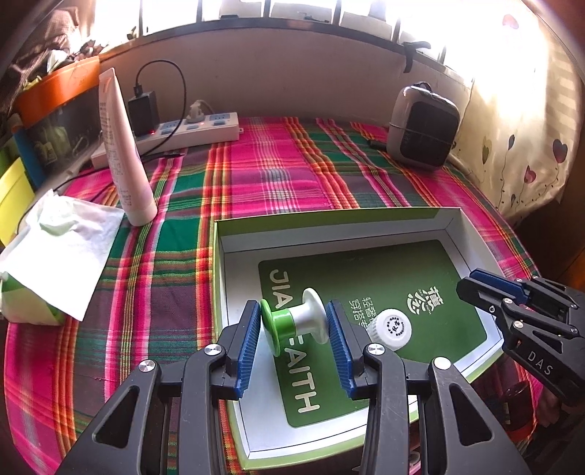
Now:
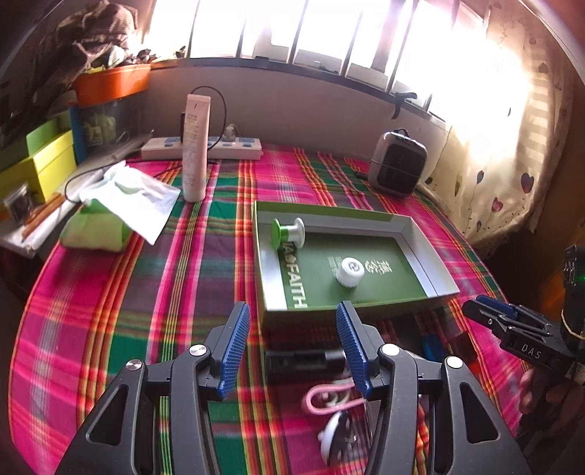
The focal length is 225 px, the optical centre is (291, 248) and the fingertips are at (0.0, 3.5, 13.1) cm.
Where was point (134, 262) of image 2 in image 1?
[75, 341]
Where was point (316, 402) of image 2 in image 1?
out of view
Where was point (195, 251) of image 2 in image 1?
[139, 319]
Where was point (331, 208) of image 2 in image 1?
[346, 210]
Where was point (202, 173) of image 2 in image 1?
[140, 184]
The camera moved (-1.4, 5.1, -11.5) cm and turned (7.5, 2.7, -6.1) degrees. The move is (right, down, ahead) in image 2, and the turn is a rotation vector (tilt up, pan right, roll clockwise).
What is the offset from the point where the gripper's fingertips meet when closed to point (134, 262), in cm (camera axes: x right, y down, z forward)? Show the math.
In image 1: (75, 341)
Lens distortion: too large to triangulate
Depth by eye ≈ 19.9 cm
Right of the camera ≈ -16.9 cm
Down from the camera ≈ 1.5 cm
Offset = (right, down, depth) - fingertips = (-16.9, 1.5, 19.9) - (0.0, 3.5, 13.1) = (-16.9, -2.0, 6.8) cm
Is that point where the fingertips would close? no
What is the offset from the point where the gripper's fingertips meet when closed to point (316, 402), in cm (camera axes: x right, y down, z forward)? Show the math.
In image 1: out of view, so can't triangulate
Depth by eye ≈ 13.7 cm
Right of the camera ≈ 1.8 cm
Down from the camera ≈ 11.4 cm
Offset = (right, down, depth) - fingertips = (1.8, 11.4, 13.7) - (0.0, 3.5, 13.1) = (1.8, 7.9, 0.6) cm
Is that point where the fingertips would close? no
